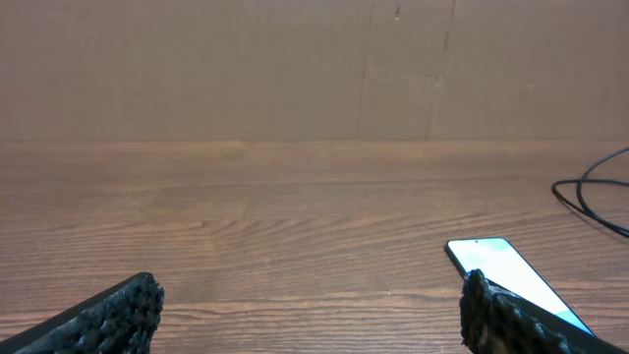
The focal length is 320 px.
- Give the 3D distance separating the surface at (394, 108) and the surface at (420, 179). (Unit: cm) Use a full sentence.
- The surface at (394, 108) and the surface at (420, 179) are 17.7 cm apart.
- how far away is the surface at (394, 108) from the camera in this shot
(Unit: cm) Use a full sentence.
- In this image, the depth of the surface at (394, 108) is roughly 62.2 cm.
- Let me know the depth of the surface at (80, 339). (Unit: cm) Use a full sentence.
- Measured from the camera, the surface at (80, 339) is 6.6 cm away.
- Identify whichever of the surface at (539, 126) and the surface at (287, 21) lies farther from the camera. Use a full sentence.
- Of the surface at (539, 126) and the surface at (287, 21), the one farther from the camera is the surface at (539, 126).
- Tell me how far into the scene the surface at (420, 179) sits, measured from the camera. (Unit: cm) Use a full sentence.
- Measured from the camera, the surface at (420, 179) is 51.0 cm away.
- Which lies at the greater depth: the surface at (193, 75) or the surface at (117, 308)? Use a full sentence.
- Looking at the surface at (193, 75) and the surface at (117, 308), the one further back is the surface at (193, 75).
